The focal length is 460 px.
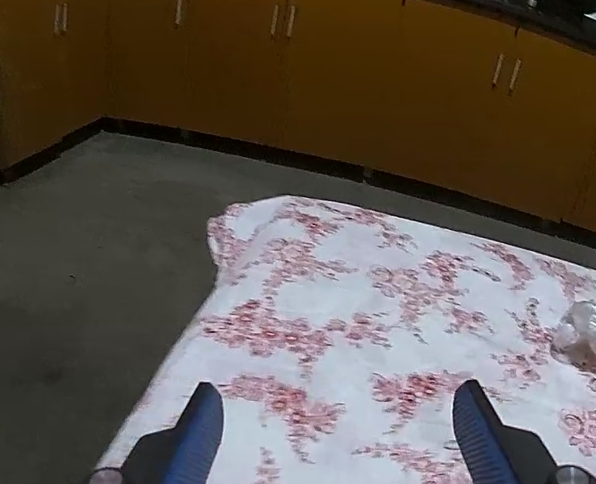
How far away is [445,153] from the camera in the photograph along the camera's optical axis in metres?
1.512

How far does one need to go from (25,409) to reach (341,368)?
0.760 meters

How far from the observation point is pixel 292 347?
243mm

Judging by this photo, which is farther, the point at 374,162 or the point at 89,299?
the point at 374,162

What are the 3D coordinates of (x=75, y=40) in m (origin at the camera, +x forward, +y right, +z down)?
(1.453, -0.848, -0.768)

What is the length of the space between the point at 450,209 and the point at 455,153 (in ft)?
0.699

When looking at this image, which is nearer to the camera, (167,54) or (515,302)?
(515,302)

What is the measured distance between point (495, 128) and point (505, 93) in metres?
0.131

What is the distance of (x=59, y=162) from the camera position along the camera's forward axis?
158.8 cm

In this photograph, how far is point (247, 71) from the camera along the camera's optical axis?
1553 millimetres

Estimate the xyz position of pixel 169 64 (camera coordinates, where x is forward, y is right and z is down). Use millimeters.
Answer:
(1607, -499, -682)

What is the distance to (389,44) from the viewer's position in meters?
1.384

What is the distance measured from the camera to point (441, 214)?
1.561 meters

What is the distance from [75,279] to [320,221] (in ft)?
2.926

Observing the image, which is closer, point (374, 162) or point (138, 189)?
point (138, 189)

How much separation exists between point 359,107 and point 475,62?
0.428 m

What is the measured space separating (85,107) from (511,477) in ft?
6.273

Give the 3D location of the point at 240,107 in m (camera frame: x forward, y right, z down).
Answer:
(1.629, -0.217, -0.499)

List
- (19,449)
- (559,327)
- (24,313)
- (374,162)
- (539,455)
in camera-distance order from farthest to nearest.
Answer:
(374,162)
(24,313)
(19,449)
(559,327)
(539,455)

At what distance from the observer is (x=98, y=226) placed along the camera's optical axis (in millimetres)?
1250

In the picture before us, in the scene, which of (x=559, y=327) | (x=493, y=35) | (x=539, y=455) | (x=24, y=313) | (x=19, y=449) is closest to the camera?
(x=539, y=455)

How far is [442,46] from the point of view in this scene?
133.7 centimetres

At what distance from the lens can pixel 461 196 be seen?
63.71 inches
